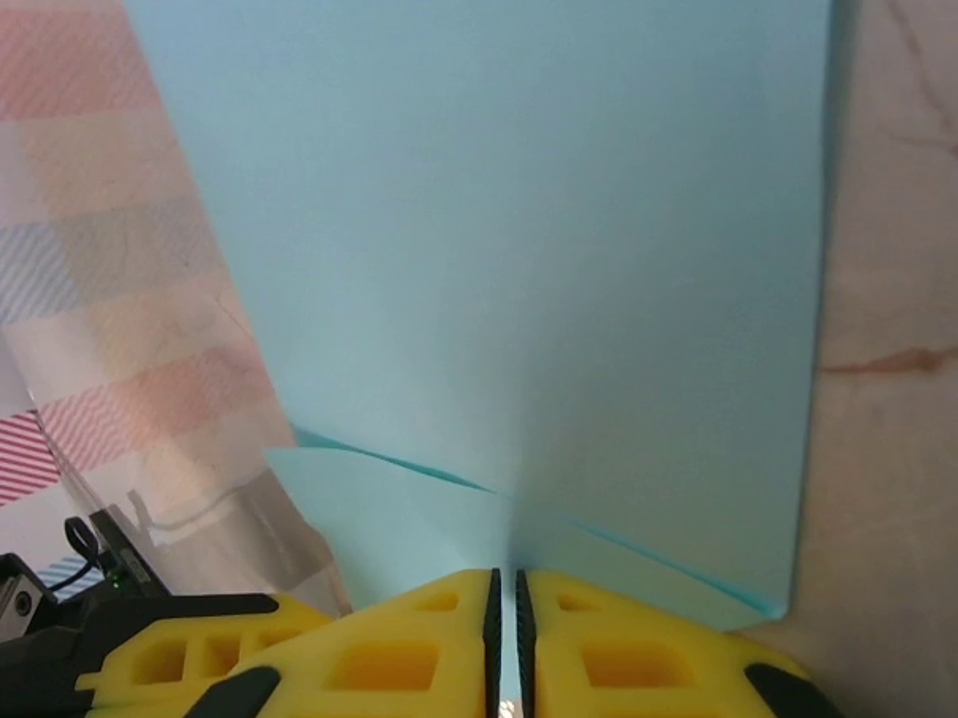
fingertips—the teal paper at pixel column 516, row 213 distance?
5.7 cm.
